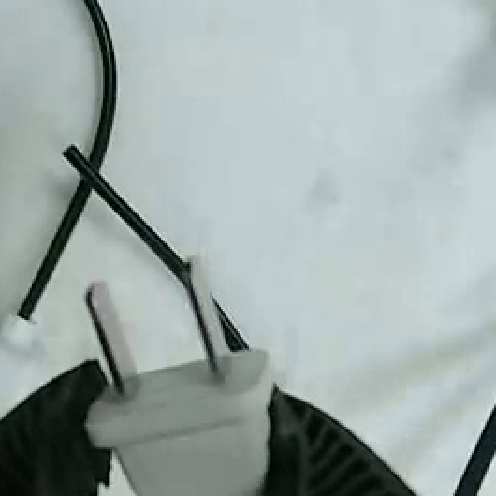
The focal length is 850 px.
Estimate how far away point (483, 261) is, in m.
0.22
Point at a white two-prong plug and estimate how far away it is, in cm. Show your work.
Position in the image: (186, 427)
Opposite edges: (113, 449), (267, 445)
Size in pixels = sqrt((267 - 113)**2 + (449 - 445)**2) = 154 px
Real size ~ 2.2 cm
Distance from the camera = focal length * real size / size in pixels = 850 * 2.2 / 154 = 12.1 cm
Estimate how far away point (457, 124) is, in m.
0.22
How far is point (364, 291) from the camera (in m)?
0.23
